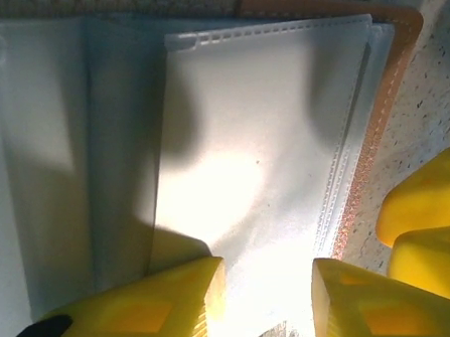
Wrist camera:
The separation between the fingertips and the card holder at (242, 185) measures 0.9 inches.
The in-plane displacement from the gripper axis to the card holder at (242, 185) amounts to 0.2 inches to the left and 0.9 inches up.
